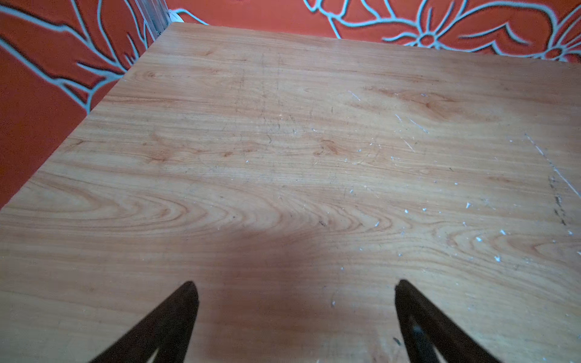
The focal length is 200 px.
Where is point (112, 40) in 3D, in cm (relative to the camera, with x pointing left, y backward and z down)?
(28.7, -31.7, -19.6)

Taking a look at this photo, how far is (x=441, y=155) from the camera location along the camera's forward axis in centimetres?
23.3

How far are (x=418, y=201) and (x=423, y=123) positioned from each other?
113 mm

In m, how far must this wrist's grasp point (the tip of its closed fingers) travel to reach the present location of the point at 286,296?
0.069

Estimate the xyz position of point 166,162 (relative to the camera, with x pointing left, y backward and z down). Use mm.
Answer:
(135, -213, -12)

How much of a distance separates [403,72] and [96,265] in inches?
16.75

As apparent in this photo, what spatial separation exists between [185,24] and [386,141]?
0.406 metres

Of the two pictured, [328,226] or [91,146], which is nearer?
[328,226]

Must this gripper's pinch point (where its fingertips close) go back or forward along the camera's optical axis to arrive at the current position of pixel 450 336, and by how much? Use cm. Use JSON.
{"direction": "back", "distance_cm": 3.1}

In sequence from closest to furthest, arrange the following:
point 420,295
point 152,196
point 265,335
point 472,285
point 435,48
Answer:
point 420,295 → point 265,335 → point 472,285 → point 152,196 → point 435,48

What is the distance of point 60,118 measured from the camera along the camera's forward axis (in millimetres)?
262

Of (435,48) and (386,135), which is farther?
(435,48)

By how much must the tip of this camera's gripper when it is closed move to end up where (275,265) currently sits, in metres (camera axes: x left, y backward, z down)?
(0.015, -0.070, 0.018)

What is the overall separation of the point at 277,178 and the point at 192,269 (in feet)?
0.341

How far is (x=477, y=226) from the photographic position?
0.621 feet

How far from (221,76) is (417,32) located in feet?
1.173

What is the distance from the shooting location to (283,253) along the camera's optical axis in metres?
0.169

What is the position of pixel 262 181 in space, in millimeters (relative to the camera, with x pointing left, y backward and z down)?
(33, -205, 7)

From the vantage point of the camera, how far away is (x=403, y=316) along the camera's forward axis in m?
0.088

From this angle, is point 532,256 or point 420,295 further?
point 532,256

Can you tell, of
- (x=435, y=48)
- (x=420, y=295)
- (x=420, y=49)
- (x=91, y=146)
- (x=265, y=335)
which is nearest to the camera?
(x=420, y=295)

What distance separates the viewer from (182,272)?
159 millimetres

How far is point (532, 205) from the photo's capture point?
0.203 meters

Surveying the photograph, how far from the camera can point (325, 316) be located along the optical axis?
14.8 centimetres

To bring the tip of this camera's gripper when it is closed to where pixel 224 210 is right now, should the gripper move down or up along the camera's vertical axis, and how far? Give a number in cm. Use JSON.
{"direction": "up", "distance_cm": 2.0}

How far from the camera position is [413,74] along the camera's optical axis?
319 mm

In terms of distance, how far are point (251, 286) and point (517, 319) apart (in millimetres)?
200
